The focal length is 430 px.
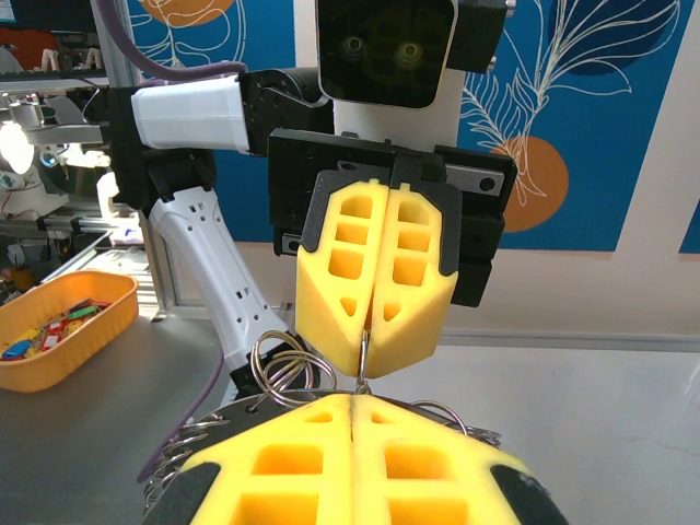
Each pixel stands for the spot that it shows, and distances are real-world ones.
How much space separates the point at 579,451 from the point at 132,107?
2.054ft

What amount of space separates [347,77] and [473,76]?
0.54 meters

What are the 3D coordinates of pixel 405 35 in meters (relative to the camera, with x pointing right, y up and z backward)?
(0.018, 0.071, -0.134)

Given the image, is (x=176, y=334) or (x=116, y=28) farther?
(x=176, y=334)

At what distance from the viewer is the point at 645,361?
0.67 meters

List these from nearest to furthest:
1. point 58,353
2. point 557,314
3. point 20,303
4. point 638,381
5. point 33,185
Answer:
point 58,353
point 638,381
point 20,303
point 557,314
point 33,185

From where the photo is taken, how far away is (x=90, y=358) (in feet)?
2.14

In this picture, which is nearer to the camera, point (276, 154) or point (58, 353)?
point (276, 154)

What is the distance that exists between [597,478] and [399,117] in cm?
51.3

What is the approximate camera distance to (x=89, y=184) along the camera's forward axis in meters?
1.17

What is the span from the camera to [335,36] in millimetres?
138

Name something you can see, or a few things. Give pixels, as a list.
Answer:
- orange tray (60, 329)

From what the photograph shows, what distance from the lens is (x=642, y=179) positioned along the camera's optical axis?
2.214ft

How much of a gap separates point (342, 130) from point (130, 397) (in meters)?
0.55

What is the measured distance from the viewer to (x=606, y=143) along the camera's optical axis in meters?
0.65

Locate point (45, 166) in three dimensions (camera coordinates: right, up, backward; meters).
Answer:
(-0.808, 0.256, -1.137)

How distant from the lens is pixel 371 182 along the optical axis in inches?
5.97

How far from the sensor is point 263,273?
0.78m
